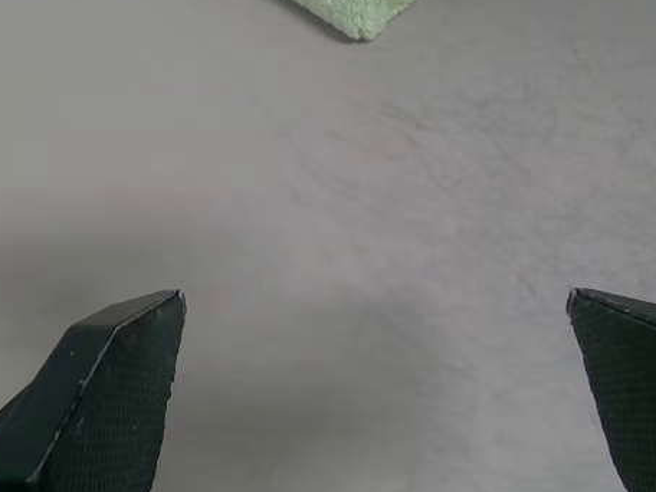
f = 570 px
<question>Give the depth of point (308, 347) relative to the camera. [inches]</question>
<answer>About 6 in from the camera.</answer>
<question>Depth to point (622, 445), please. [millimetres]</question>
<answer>It's 85 mm away.</answer>
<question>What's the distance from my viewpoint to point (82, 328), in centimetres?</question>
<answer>Roughly 7 cm.</answer>
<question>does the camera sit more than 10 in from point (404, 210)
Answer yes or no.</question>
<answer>no</answer>
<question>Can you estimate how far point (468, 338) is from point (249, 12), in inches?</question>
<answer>My estimate is 6 in.</answer>
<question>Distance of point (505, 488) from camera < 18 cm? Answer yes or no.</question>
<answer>yes</answer>
